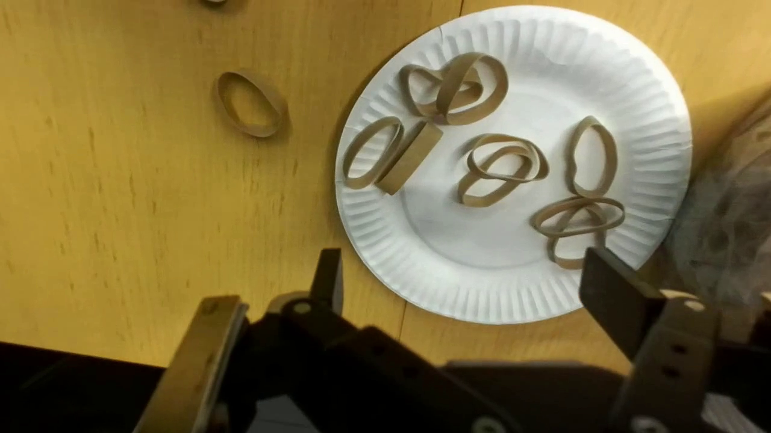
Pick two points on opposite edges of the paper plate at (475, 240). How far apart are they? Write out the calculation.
Actual size ≈ 23.0 cm
Edges: (364, 263), (662, 62)
Size in the image = sqrt((662 - 364)^2 + (263 - 62)^2) = 359 px
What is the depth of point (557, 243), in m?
0.320
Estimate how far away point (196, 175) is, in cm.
33.0
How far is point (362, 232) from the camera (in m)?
0.328
